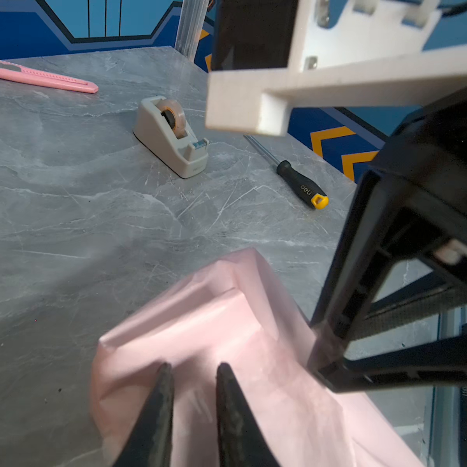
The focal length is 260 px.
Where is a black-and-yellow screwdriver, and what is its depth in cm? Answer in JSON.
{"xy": [302, 185], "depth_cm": 41.7}
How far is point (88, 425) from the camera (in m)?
0.19
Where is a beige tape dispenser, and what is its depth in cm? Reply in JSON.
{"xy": [162, 130], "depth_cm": 35.8}
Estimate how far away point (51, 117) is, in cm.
36.6
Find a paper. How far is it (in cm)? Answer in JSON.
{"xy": [227, 315], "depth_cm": 11.0}
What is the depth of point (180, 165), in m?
0.36
